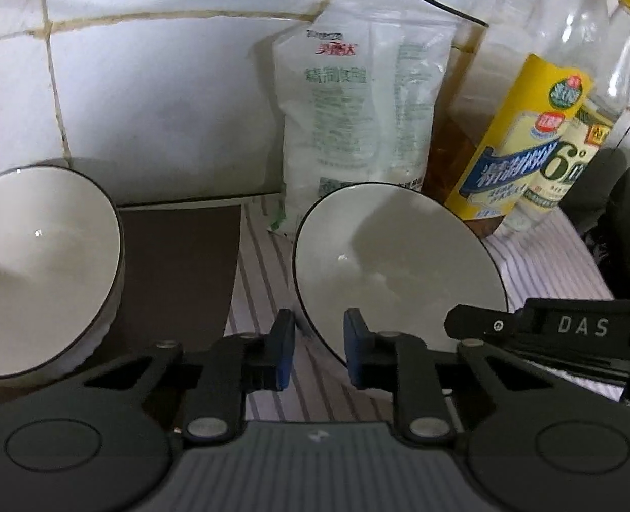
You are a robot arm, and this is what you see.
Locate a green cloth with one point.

Not found

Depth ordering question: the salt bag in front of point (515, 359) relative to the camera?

No

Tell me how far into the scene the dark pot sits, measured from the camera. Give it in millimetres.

No dark pot in this image

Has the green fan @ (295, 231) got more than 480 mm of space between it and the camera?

Not found

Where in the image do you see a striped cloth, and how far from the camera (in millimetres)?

(550, 266), 296 mm

